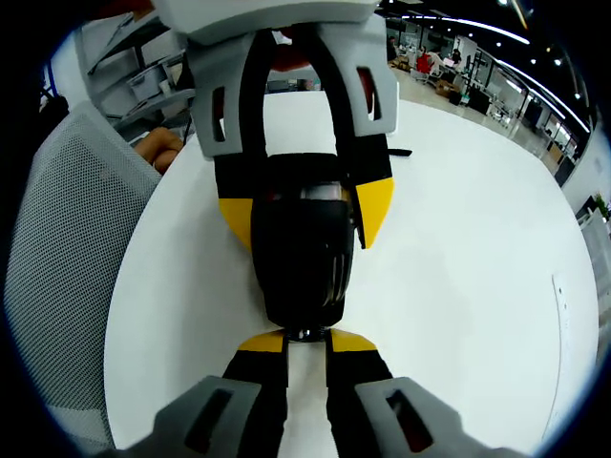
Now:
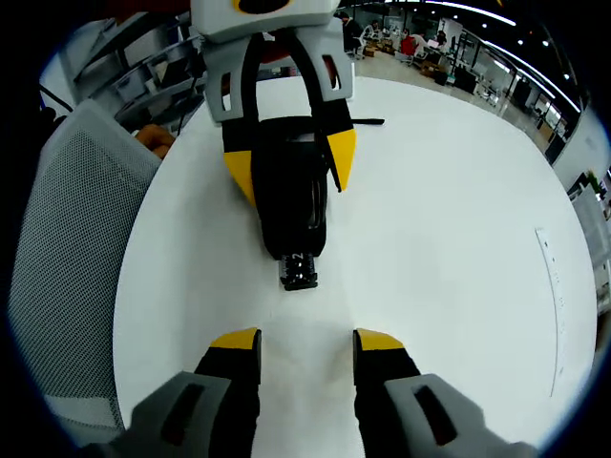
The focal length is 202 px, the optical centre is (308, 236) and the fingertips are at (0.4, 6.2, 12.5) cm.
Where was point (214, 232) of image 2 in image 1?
[213, 269]
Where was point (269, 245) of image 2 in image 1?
[272, 317]
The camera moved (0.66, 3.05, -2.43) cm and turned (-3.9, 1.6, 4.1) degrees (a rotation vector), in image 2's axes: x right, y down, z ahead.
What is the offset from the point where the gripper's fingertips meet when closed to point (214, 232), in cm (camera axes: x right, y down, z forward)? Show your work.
Same point in image 1: (213, 269)
Lens distortion: too large to triangulate
Depth by eye: about 17.0 cm
Right of the camera: about -8.6 cm
Down from the camera: about -0.4 cm
From the fingertips = (right, down, depth) - fingertips = (-8.6, -0.4, 17.0) - (0.4, 6.2, 12.5) = (-9.0, -6.6, 4.5) cm
Between the fingers? no
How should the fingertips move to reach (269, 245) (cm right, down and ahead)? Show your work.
Same point in image 1: (272, 317)
Lens distortion: small
With the camera's turn undone = (272, 317) rotated by (3.9, -1.6, -4.1) degrees = (272, 304)
Parallax in y = 304 - 245 = 59 px
Pixels from centre = 304 - 236 = 68 px
Depth = (focal length * move down - pixels from centre * move ahead) / parallax = (202 * 3.05 - 68 * (-2.43)) / 59 = (616.1 - (-165.24)) / 59 = 781.34 / 59 = 13.2 cm
Right of the camera = (x - centre x) * depth / focal length = (269 - 308) * 13.2 / 202 = -2.5 cm
Down from the camera = (y - centre y) * depth / focal length = (245 - 236) * 13.2 / 202 = 0.6 cm
From the fingertips = (right, down, depth) - fingertips = (-2.5, 0.6, 13.2) - (0.4, 6.2, 12.5) = (-2.9, -5.6, 0.7) cm
Between the fingers? no
